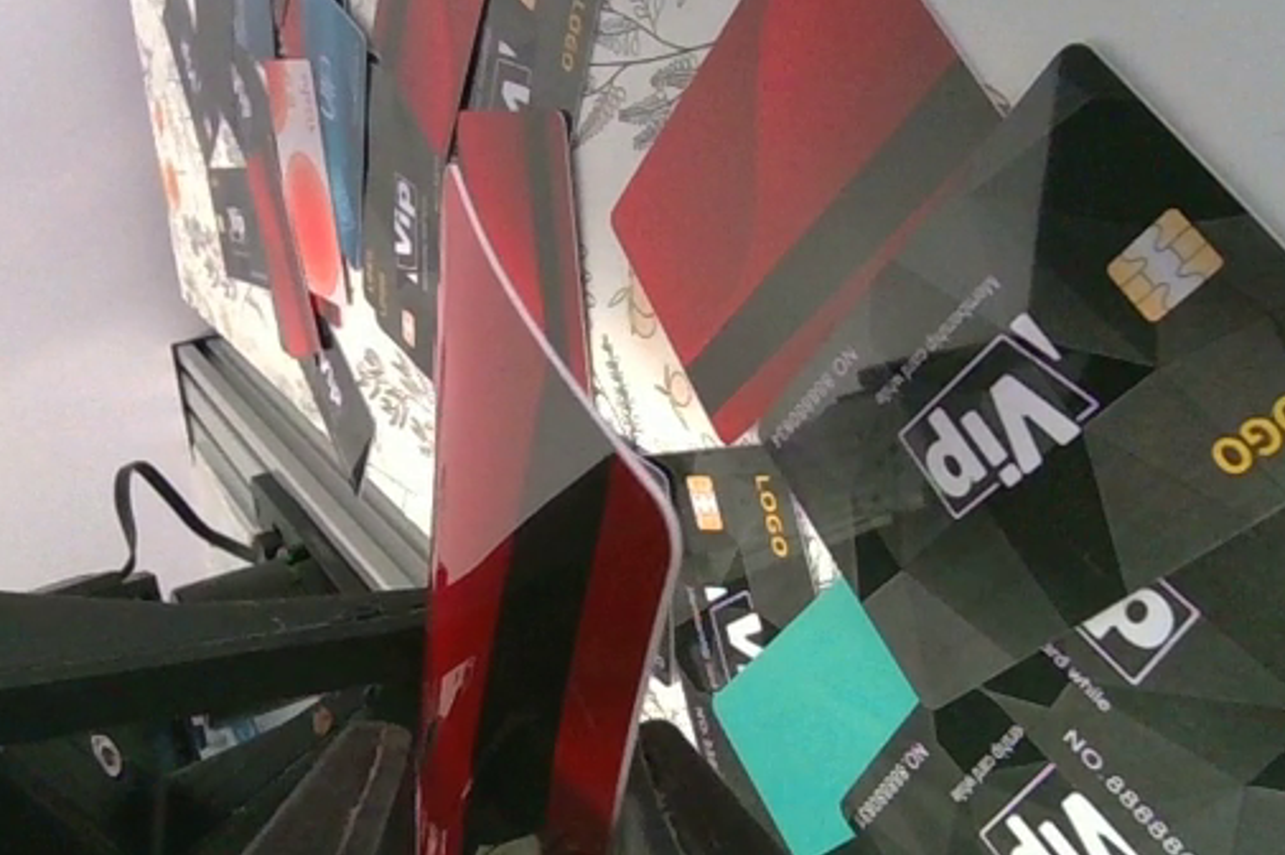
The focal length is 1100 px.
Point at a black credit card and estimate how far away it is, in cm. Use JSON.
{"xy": [1095, 382], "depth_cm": 13.3}
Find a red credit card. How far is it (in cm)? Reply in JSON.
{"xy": [833, 115], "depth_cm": 16.3}
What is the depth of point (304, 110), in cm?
38.1
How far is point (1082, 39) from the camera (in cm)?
12.5
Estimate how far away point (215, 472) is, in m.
0.694
